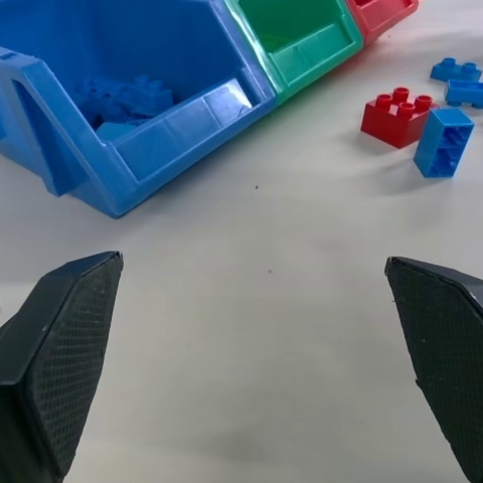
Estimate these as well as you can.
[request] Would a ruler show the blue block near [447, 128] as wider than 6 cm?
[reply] no
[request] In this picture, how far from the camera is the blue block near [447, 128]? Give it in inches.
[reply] Around 8.2 in.
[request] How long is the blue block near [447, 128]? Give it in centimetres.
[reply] It measures roughly 3.9 cm.
